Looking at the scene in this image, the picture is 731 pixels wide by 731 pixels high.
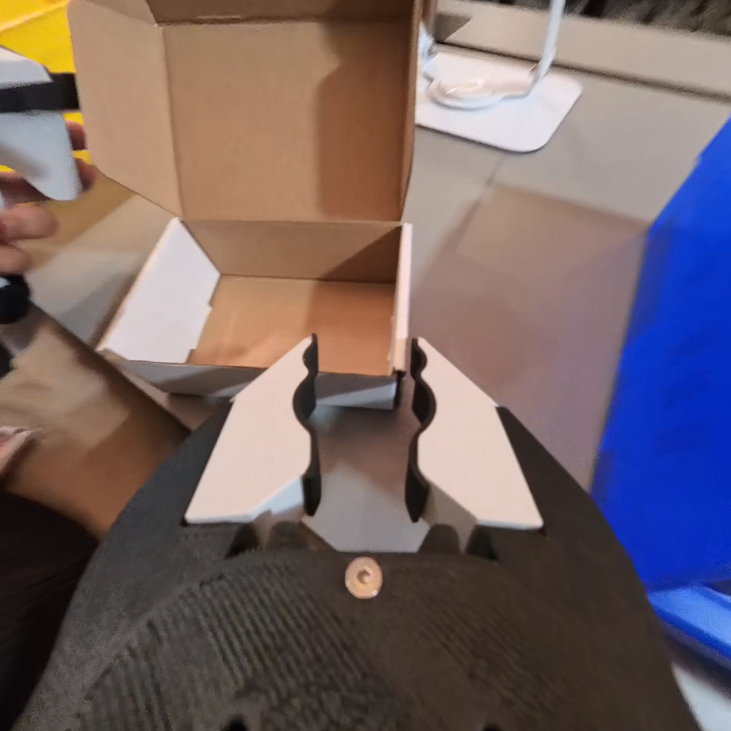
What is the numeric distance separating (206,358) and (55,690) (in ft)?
0.616

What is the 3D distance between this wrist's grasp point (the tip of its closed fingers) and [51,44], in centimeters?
39.3

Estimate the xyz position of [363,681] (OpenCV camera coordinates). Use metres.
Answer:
(0.000, 0.041, 0.040)

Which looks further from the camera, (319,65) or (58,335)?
(58,335)

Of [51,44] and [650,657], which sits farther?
[51,44]

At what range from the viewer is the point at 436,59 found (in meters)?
0.399

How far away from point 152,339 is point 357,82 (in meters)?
0.189

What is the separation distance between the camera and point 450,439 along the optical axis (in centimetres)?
8.0

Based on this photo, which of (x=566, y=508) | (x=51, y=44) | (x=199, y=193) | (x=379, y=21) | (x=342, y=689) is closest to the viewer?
(x=342, y=689)

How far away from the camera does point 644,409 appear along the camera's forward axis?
149 mm

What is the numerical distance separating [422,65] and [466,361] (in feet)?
1.380

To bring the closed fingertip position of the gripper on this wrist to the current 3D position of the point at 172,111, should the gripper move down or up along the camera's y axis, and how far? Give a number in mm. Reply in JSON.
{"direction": "up", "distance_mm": 138}

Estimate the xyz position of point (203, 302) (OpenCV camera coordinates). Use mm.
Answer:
(-118, -45, 223)

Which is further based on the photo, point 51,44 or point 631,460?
point 51,44

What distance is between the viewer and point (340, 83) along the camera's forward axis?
6.87 inches

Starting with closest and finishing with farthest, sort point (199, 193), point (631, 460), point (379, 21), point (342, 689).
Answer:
point (342, 689) < point (631, 460) < point (379, 21) < point (199, 193)

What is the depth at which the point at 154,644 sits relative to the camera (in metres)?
0.043

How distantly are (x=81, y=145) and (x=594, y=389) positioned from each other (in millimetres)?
362

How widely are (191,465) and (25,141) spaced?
0.799 feet

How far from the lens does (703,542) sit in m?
0.088

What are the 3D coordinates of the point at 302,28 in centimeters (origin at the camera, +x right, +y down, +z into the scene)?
(-3.4, -18.5, 16.9)

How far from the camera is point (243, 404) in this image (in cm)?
9.1

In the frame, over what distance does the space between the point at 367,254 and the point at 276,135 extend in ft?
0.287

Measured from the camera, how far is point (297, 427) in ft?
0.273

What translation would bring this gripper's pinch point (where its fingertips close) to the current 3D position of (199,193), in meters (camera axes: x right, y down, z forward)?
(-0.106, -0.096, 0.044)

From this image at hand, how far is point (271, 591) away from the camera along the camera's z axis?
0.157 ft

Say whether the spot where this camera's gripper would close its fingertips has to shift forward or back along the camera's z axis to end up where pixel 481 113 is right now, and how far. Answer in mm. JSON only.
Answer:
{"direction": "forward", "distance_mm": 190}
